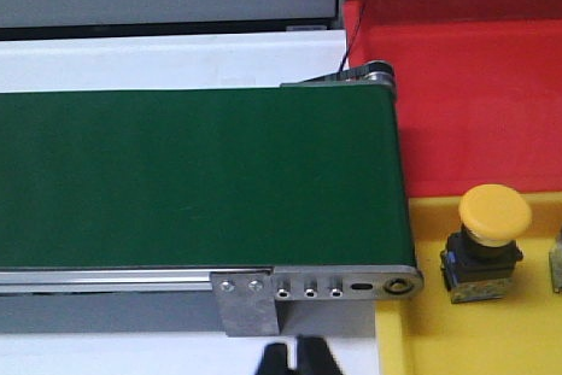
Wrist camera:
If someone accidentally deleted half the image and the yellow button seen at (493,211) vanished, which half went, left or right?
right

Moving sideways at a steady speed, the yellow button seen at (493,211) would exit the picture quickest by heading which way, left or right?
right

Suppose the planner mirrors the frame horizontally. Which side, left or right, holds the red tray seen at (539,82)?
left

